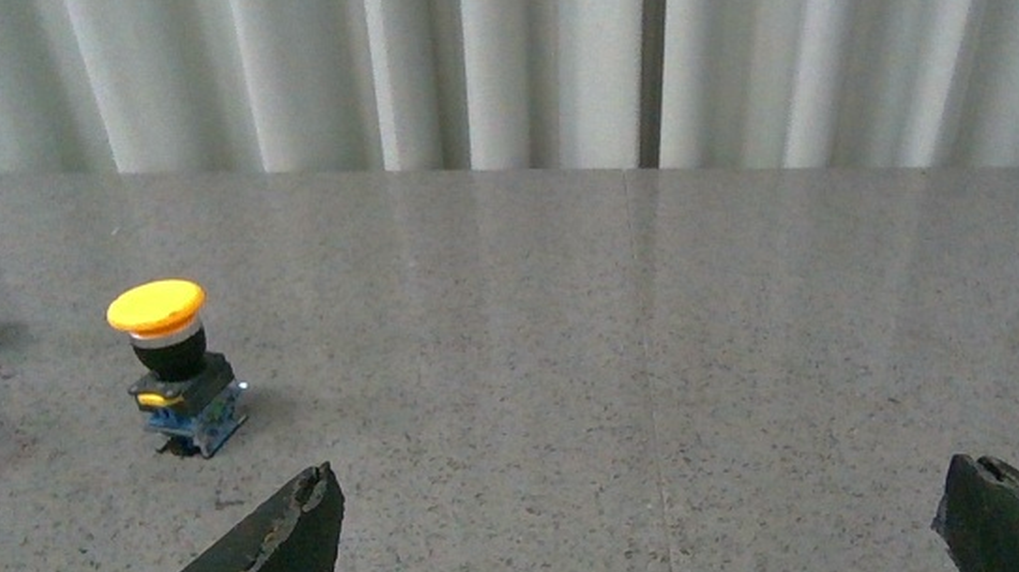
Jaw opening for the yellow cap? Somewhere near 3.7 cm.
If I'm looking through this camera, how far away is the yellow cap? 32.0 cm from the camera.
